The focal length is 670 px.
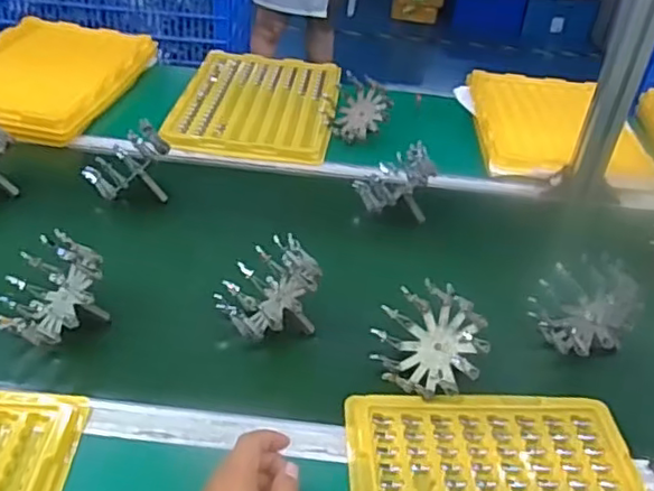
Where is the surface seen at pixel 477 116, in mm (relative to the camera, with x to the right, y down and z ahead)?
(258, -222, 1152)

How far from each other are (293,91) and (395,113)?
192 mm

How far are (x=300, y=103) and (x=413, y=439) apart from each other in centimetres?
72.0

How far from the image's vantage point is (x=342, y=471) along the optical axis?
1.944 ft

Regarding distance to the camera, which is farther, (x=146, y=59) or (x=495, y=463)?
(x=146, y=59)

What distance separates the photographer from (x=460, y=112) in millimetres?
1183

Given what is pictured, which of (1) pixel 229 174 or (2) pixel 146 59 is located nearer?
(1) pixel 229 174

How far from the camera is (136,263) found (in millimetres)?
898

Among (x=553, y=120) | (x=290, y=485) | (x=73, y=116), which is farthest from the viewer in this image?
(x=553, y=120)

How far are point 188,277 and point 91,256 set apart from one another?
0.762ft

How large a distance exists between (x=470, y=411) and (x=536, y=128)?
670 millimetres

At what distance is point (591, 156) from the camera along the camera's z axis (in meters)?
0.950

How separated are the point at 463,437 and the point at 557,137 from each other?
0.672 meters

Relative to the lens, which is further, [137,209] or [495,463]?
[137,209]

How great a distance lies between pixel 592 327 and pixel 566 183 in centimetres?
35.2

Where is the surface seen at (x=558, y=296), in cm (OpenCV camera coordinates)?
(27.3, 6.0, 79.2)

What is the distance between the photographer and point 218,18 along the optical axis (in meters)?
1.696

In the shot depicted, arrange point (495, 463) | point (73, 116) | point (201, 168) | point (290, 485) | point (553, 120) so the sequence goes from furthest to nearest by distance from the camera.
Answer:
1. point (553, 120)
2. point (73, 116)
3. point (201, 168)
4. point (495, 463)
5. point (290, 485)

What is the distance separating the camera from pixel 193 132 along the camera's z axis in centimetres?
104.8

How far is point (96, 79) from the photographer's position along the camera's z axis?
42.64 inches

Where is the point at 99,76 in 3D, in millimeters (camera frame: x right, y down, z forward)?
(-369, -273, 1087)

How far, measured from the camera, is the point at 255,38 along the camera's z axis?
244.7cm

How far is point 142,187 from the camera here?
892 mm
